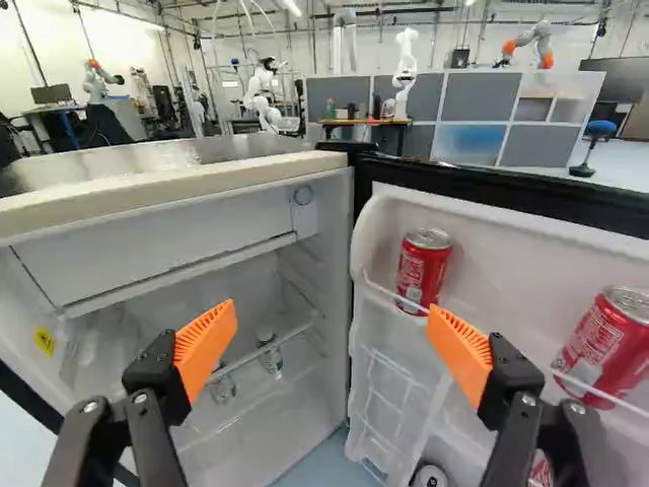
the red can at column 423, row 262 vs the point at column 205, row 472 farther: point at column 205, row 472
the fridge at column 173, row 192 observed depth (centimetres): 25
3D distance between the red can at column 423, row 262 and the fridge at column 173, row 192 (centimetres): 27
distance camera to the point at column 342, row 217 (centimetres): 40
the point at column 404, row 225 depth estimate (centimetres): 33
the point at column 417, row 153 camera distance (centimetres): 330
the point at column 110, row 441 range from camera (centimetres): 10
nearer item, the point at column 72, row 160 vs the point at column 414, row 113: point at column 72, row 160
